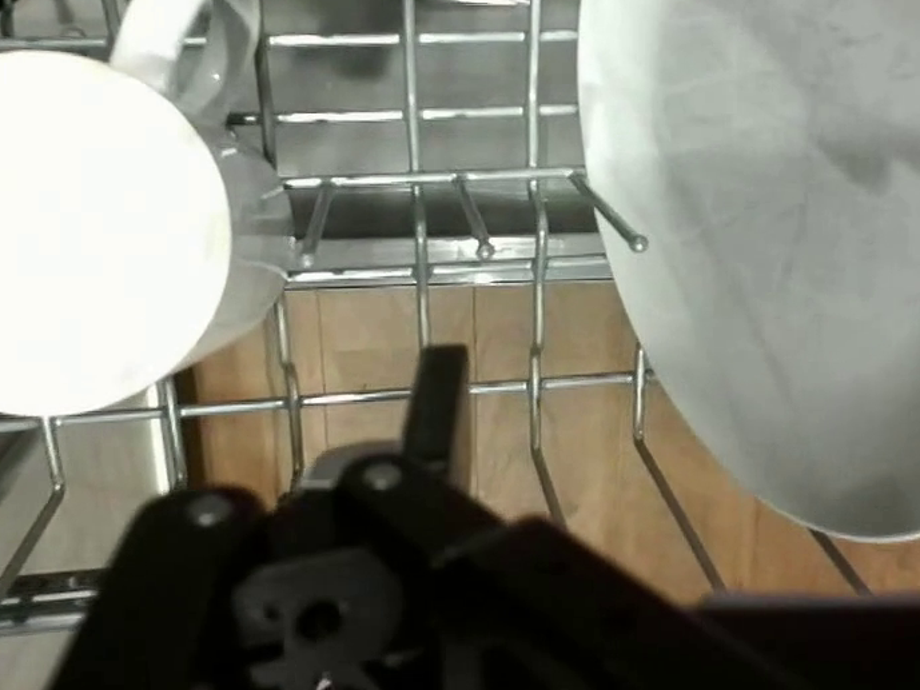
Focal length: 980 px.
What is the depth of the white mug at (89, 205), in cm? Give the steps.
Physical size ~ 7.9 cm
Endpoints: (8, 53), (178, 369)
Size in the image = sqrt((178 - 8)**2 + (369 - 53)**2) = 359 px
Distance = focal length * physical size / size in the image = 980 * 7.9 / 359 = 21.6 cm
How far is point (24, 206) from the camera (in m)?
0.221
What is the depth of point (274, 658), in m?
0.112
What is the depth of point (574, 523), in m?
1.090
